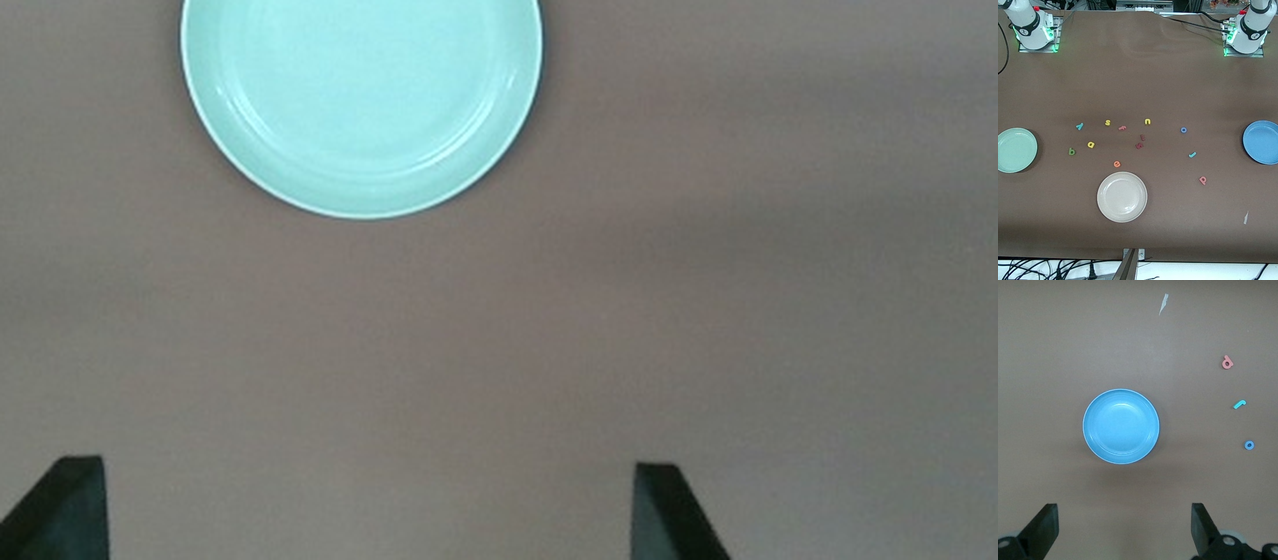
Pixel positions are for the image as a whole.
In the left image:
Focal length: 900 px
> whats the distance to the green plate at (364, 39) from the gripper fingers
Tell me briefly.
Looks like 373 millimeters.
